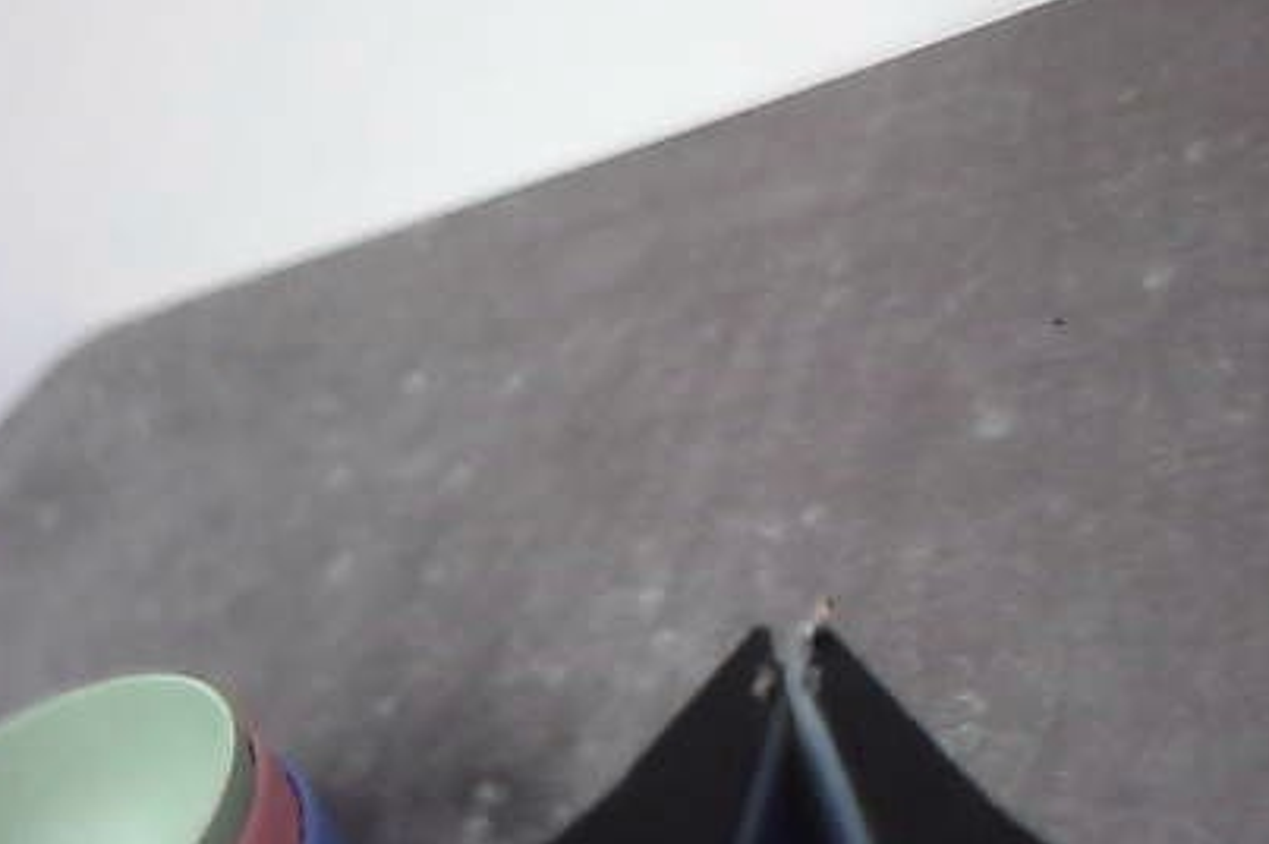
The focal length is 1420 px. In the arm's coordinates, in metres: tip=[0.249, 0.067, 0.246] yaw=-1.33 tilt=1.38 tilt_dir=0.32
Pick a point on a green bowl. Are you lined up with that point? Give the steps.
Green bowl: pixel (83, 826)
Going straight down, the gripper lands: below the image
Error right in the image ~ -0.317 m
Error up in the image ~ 0.212 m
Image right, in the arm's axes = (cos(yaw), sin(yaw)) = (cos(-1.33), sin(-1.33)) = (0.238, -0.971)
Image up, in the arm's axes = (-sin(yaw), cos(yaw)) = (0.971, 0.238)
Move = error right * image right + error up * image up = -0.317 * (0.238, -0.971) + 0.212 * (0.971, 0.238) = (0.130, 0.358) m
Target = tip + move = (0.249, 0.067) + (0.130, 0.358) = (0.379, 0.425) m
Distance to move = sqrt(0.130**2 + 0.358**2) = 0.381 m
Lined up (within 0.02 m)? 0.381 >= 0.02, so no
